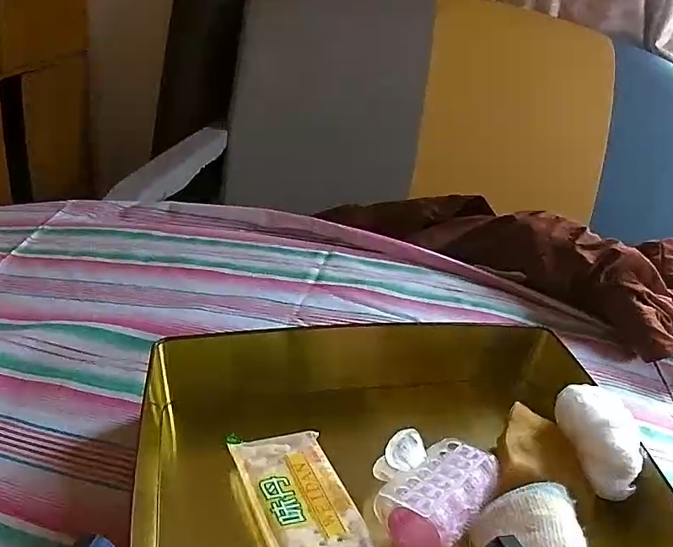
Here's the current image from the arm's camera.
relative depth the surface at (405, 77) wrt the surface at (140, 469) (meters)	0.750
line length the surface at (305, 109) to the surface at (37, 8) (meters)	0.697
the surface at (260, 471) depth from viewpoint (meters)	0.250
